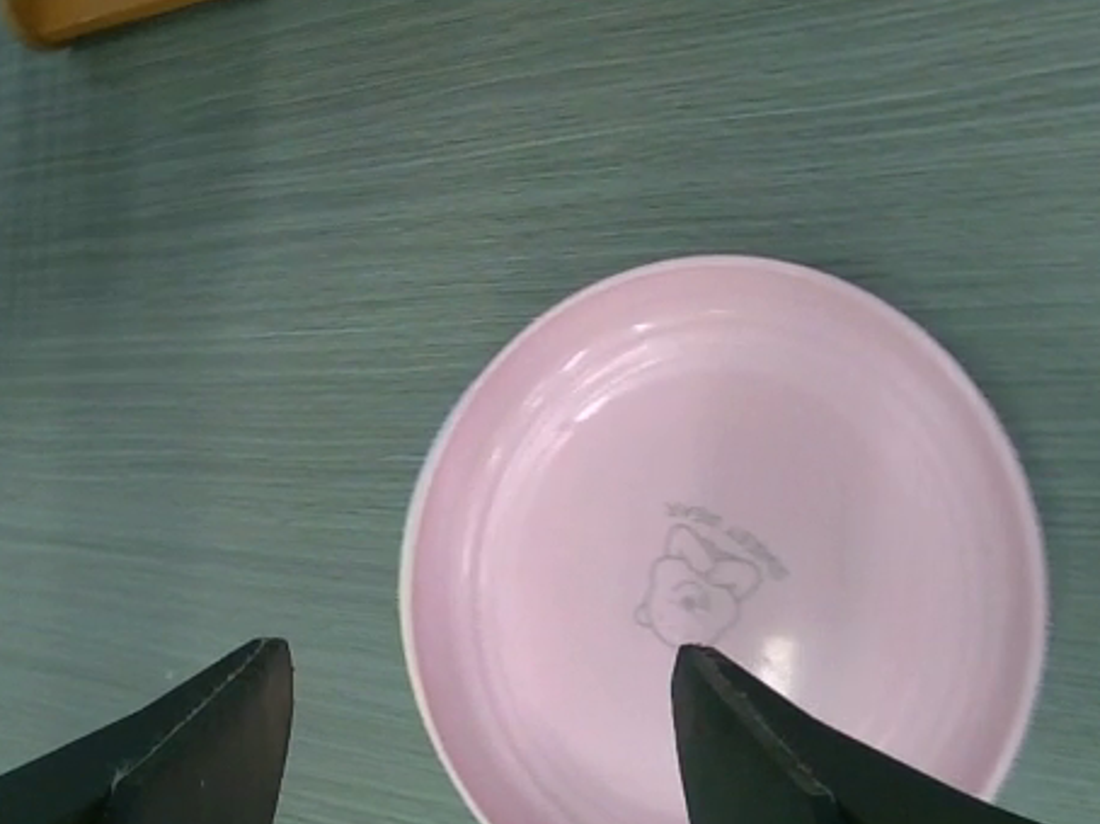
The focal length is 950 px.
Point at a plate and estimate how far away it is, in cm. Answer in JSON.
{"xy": [735, 573], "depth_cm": 29.6}
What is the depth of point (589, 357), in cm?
30.6
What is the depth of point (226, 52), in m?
0.421
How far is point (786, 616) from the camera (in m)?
0.288
